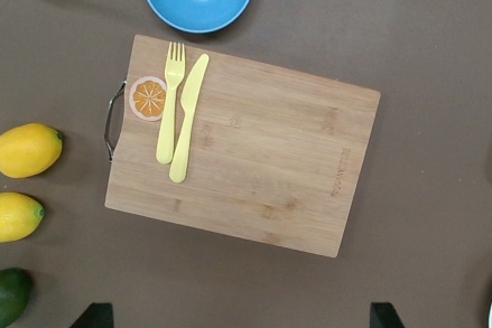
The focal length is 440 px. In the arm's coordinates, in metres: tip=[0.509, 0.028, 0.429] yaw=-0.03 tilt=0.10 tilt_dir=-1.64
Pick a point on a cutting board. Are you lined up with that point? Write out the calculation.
Cutting board: pixel (280, 134)
Spot straight below the gripper: (263, 134)
Error right in the image ~ 0.023 m
Error up in the image ~ -0.001 m
Image right, in the arm's axes = (cos(yaw), sin(yaw)) = (cos(-0.03), sin(-0.03)) = (1.000, -0.030)
Image up, in the arm's axes = (-sin(yaw), cos(yaw)) = (0.030, 1.000)
Move = error right * image right + error up * image up = 0.023 * (1.000, -0.030) + (-0.001) * (0.030, 1.000) = (0.023, -0.002) m
New position = tip + move = (0.509, 0.028) + (0.023, -0.002) = (0.532, 0.026) m
Distance to move = sqrt(0.023**2 + (-0.002)**2) = 0.023 m
Lined up (within 0.02 m)? 0.023 >= 0.02, so no
